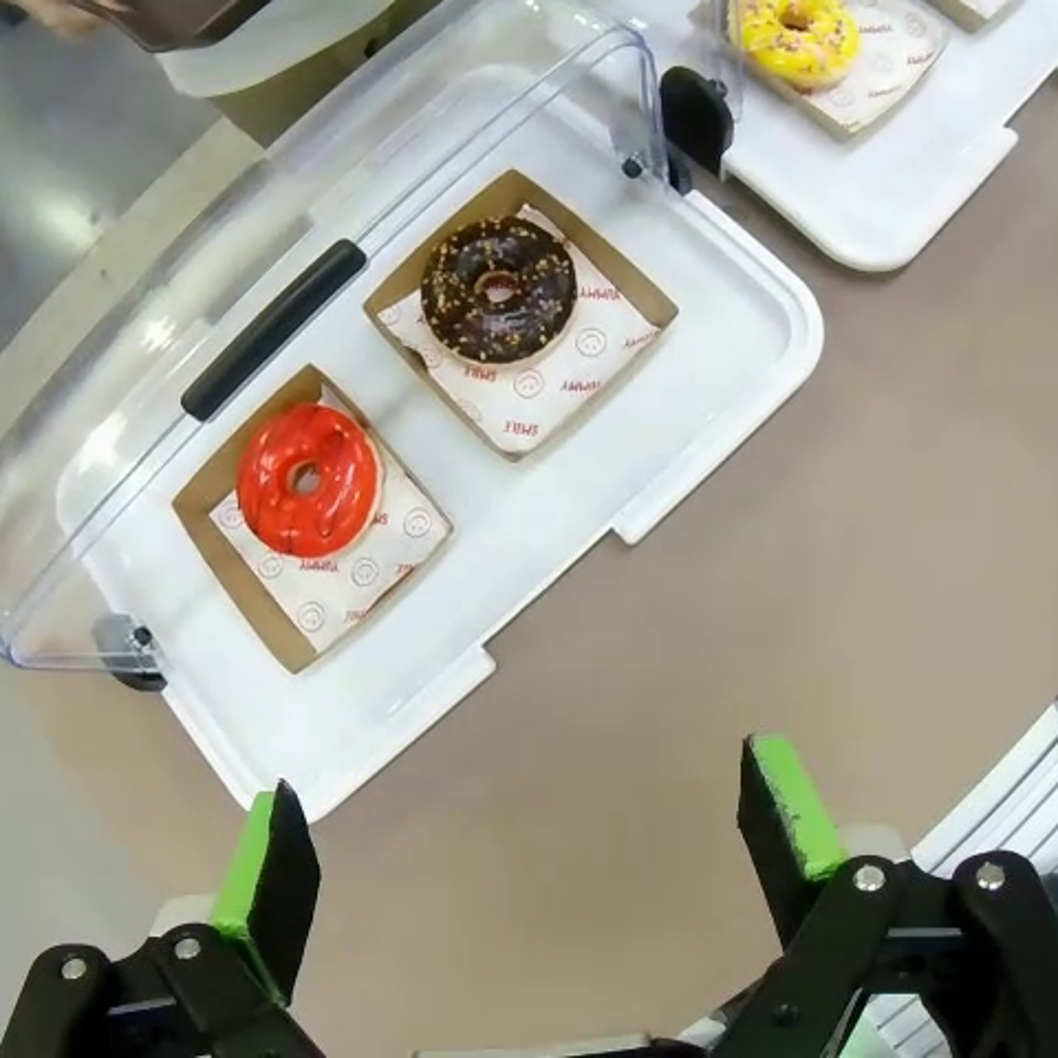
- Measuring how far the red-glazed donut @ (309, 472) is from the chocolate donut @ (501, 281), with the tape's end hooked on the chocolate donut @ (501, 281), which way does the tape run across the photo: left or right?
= left
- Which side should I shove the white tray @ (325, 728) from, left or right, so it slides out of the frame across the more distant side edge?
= left
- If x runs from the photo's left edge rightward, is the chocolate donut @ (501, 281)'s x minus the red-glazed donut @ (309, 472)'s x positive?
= yes
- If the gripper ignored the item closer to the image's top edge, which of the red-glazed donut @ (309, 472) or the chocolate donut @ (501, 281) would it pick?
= the red-glazed donut
